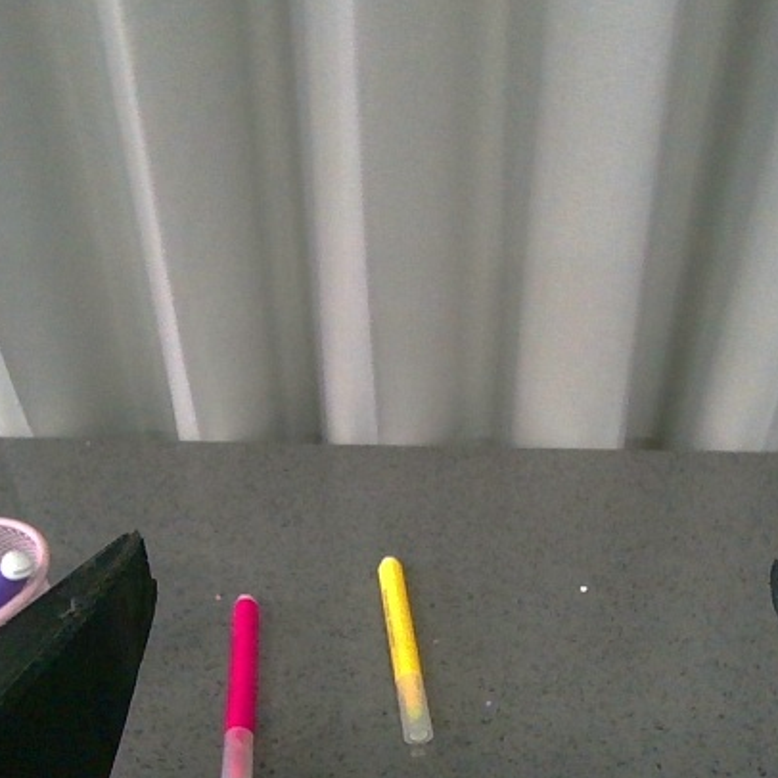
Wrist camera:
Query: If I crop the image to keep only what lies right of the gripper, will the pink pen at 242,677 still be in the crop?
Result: no
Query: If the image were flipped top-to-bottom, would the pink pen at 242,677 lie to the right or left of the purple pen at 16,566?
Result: right
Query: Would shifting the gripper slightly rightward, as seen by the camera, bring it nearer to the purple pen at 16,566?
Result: no
